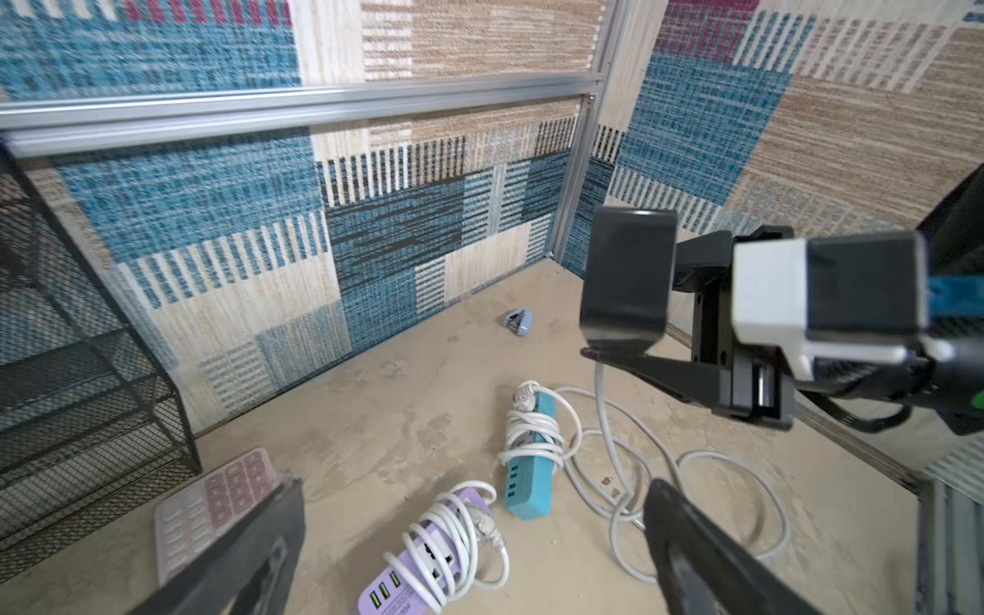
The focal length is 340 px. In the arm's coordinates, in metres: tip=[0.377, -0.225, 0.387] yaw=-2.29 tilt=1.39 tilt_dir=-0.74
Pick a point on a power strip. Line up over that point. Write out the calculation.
Power strip: at (387, 596)
Going straight down, the gripper lands: below the image
Error right in the image ≈ -0.061 m
Error up in the image ≈ 0.048 m
Image right, in the arm's axes = (cos(yaw), sin(yaw)) = (cos(-2.29), sin(-2.29)) = (-0.659, -0.752)
Image up, in the arm's axes = (-sin(yaw), cos(yaw)) = (0.752, -0.659)
Move = error right · image right + error up · image up = -0.061 · (-0.659, -0.752) + 0.048 · (0.752, -0.659) = (0.076, 0.014) m
New position = tip + move = (0.377, -0.225) + (0.076, 0.014) = (0.453, -0.211) m
Distance to move = √(0.076² + 0.014²) = 0.077 m
Already lined up (within 0.02 m)? 0.077 ≥ 0.02, so no
